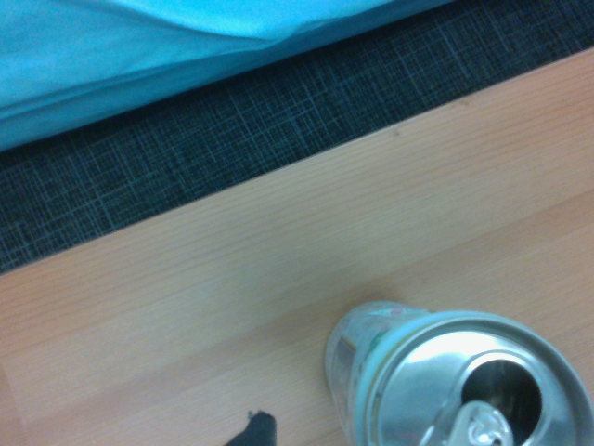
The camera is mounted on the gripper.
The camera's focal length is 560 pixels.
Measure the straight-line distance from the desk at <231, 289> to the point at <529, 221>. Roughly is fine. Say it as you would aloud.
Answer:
Fourteen centimetres.
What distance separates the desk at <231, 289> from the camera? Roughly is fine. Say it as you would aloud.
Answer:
Twenty-five centimetres.
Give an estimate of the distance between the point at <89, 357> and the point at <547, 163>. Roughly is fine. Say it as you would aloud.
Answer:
Twenty-two centimetres.
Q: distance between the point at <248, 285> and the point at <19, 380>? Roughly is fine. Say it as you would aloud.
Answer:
Eleven centimetres.
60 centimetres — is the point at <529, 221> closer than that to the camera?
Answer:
Yes.
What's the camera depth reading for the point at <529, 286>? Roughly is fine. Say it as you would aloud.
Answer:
Twenty-six centimetres.
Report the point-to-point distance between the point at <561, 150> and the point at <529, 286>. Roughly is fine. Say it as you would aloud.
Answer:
Six centimetres.
